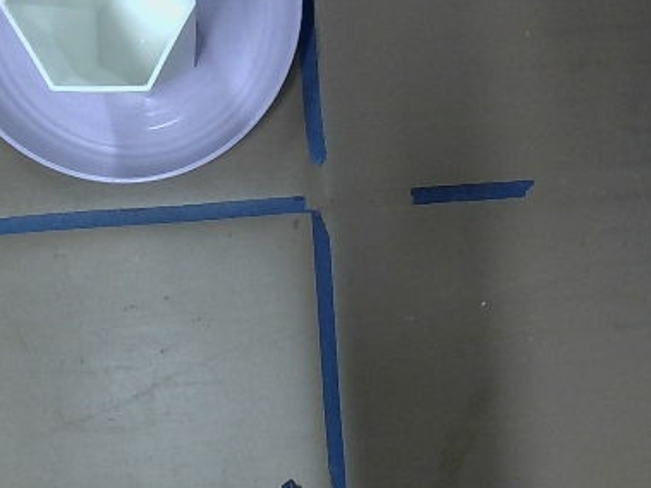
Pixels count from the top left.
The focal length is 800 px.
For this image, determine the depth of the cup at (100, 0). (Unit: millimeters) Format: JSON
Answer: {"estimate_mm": 456}
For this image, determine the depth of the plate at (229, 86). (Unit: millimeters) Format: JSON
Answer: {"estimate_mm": 467}
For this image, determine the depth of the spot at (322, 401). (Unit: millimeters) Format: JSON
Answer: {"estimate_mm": 493}
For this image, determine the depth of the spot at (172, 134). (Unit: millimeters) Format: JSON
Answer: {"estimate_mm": 468}
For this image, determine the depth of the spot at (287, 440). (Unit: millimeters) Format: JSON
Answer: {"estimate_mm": 495}
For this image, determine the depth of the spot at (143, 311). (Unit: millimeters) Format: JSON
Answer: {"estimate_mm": 485}
